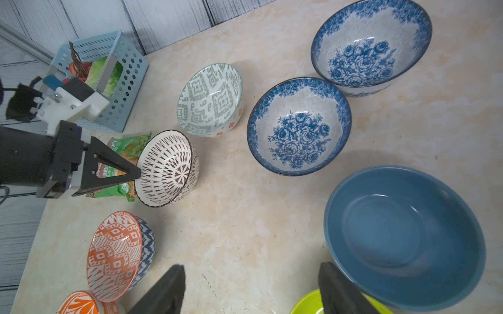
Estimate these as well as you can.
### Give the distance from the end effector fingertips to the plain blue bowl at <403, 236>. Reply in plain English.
Distance from the fingertips to the plain blue bowl at <403, 236>: 18.1 cm.

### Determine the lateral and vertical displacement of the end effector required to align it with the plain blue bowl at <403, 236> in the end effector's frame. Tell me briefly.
Shift 15.7 cm to the right and 5.6 cm down.

